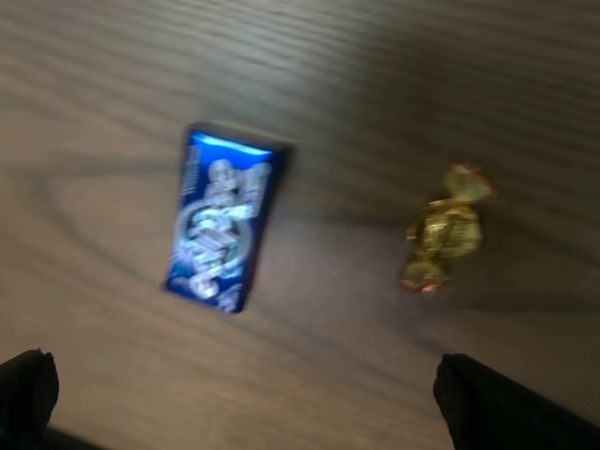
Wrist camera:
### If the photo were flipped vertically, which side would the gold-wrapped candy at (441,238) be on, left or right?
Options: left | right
right

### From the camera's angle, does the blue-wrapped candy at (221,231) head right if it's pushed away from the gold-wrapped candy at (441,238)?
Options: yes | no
no

